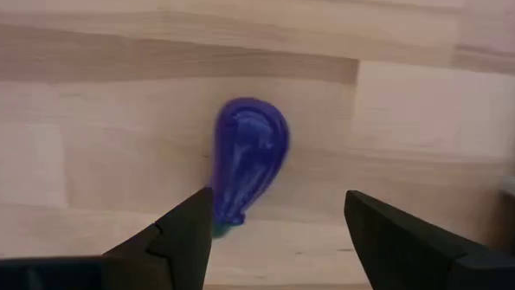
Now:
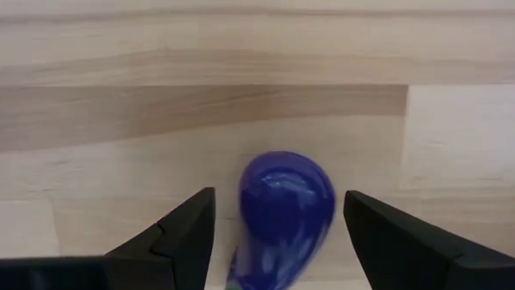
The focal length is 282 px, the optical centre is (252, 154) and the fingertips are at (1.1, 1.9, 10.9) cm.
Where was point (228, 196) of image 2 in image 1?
[204, 137]
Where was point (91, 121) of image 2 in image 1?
[102, 63]
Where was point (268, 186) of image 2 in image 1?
[239, 129]
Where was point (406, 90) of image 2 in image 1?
[357, 64]
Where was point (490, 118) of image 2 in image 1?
[424, 94]
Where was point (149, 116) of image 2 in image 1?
[149, 64]
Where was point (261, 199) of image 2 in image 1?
[232, 139]
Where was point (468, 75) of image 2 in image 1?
[408, 57]
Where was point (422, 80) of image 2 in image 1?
[371, 58]
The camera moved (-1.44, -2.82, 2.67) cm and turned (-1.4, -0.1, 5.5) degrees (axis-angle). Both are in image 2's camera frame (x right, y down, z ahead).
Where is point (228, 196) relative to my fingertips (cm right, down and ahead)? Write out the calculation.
In image 1: (204, 137)
Lens distortion: small
With the camera's turn undone = (204, 137) rotated by (1.4, 0.1, -5.5) degrees = (203, 135)
Parallax in y = 135 - 196 = -61 px
Pixels from centre = 135 - 154 = -19 px
Depth = (focal length * move down - pixels from centre * move ahead) / parallax = (282 * (-2.82) - (-19) * 2.67) / (-61) = (-795.24 - (-50.73)) / (-61) = -744.51 / (-61) = 12.2 cm
Right of the camera = (x - centre x) * depth / focal length = (228 - 252) * 12.2 / 282 = -1.0 cm
Down from the camera = (y - centre y) * depth / focal length = (196 - 154) * 12.2 / 282 = 1.8 cm
Offset = (right, down, depth) - fingertips = (-1.0, 1.8, 12.2) - (1.1, 1.9, 10.9) = (-2.1, -0.1, 1.3) cm
If I closed now, would that point be between the fingertips? maybe
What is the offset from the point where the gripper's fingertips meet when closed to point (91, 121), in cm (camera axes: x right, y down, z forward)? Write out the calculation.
In image 1: (102, 63)
Lens distortion: small
With the camera's turn undone = (102, 63) rotated by (1.4, 0.1, -5.5) degrees = (93, 70)
Parallax in y = 70 - 121 = -51 px
Pixels from centre = 70 - 154 = -84 px
Depth = (focal length * move down - pixels from centre * move ahead) / parallax = (282 * (-2.82) - (-84) * 2.67) / (-51) = (-795.24 - (-224.28)) / (-51) = -570.96 / (-51) = 11.2 cm
Right of the camera = (x - centre x) * depth / focal length = (91 - 252) * 11.2 / 282 = -6.4 cm
Down from the camera = (y - centre y) * depth / focal length = (121 - 154) * 11.2 / 282 = -1.3 cm
Offset = (right, down, depth) - fingertips = (-6.4, -1.3, 11.2) - (1.1, 1.9, 10.9) = (-7.5, -3.2, 0.3) cm
If I closed now, would that point be between the fingertips? no
